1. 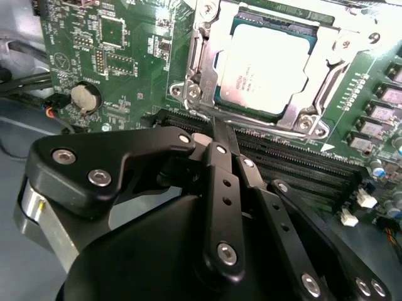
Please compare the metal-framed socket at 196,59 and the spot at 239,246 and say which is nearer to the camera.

spot at 239,246

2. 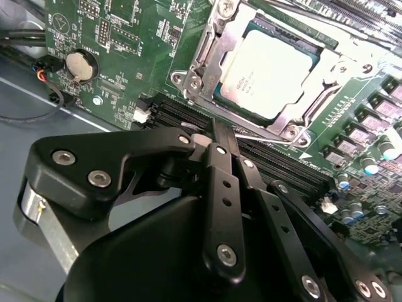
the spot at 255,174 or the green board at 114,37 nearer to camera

spot at 255,174

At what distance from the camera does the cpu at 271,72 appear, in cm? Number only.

14.0

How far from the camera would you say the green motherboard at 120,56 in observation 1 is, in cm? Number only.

15.9

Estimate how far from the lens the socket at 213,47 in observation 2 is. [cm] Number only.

14.1

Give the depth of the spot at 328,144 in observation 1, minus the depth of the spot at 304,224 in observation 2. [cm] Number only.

5.3

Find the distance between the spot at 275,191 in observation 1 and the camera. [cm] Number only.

11.8

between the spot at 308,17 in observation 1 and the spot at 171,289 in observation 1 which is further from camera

spot at 308,17 in observation 1

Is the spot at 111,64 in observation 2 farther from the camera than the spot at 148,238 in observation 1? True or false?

True

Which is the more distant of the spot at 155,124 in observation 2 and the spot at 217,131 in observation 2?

spot at 155,124 in observation 2

